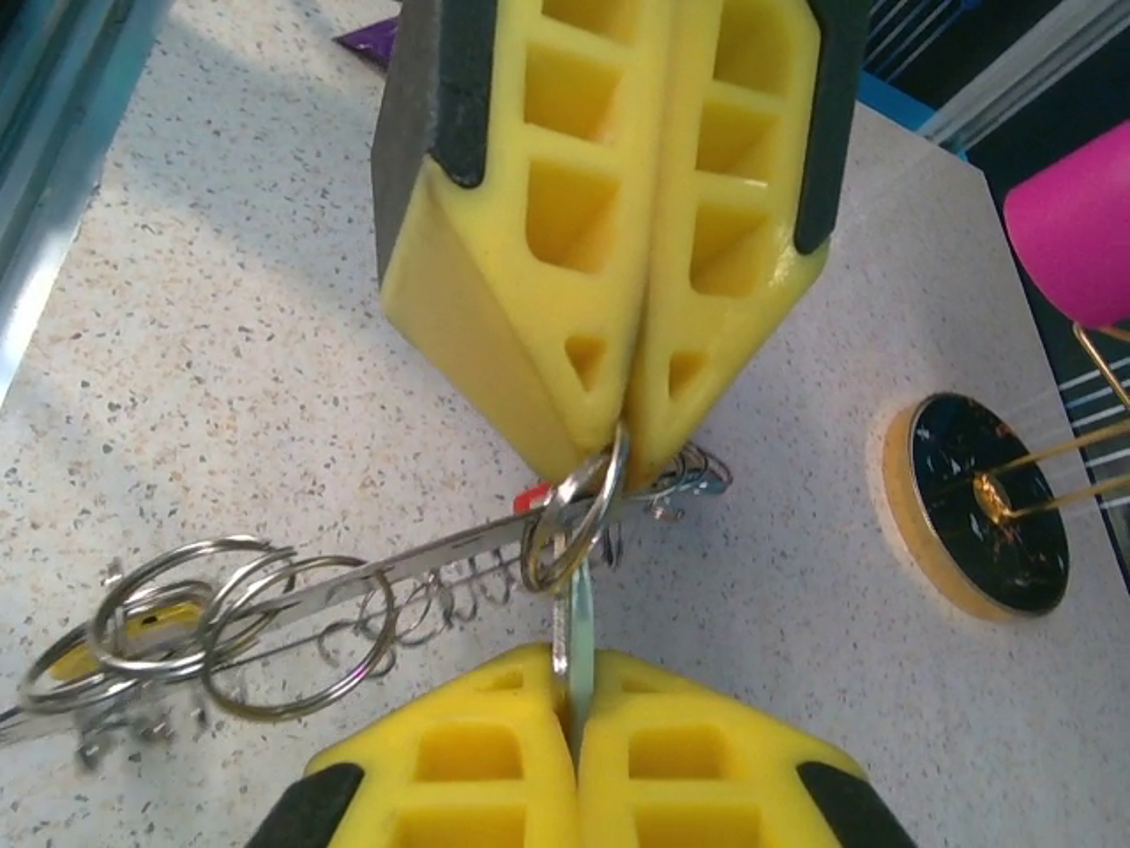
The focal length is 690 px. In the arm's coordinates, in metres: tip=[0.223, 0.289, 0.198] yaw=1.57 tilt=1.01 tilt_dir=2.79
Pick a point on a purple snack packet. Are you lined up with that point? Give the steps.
Purple snack packet: pixel (375, 39)
Spot straight below the gripper: (323, 740)
Offset right in the picture ≈ -0.024 m (measured in the arm's xy plane; from this camera angle, the point appears right of the landing spot)
Offset up in the picture ≈ 0.354 m
Picture right, in the arm's axes = (cos(yaw), sin(yaw)) = (cos(1.57), sin(1.57)) = (0.001, 1.000)
Picture up, in the arm's axes = (-sin(yaw), cos(yaw)) = (-1.000, 0.001)
Move = offset right * picture right + offset up * picture up = -0.024 * (0.001, 1.000) + 0.354 * (-1.000, 0.001) = (-0.354, -0.024) m
Goal = tip + move = (0.223, 0.289) + (-0.354, -0.024) = (-0.131, 0.265) m
Distance to move = sqrt((-0.354)^2 + (-0.024)^2) = 0.355 m
Lined up (within 0.02 m)? 0.355 >= 0.02, so no
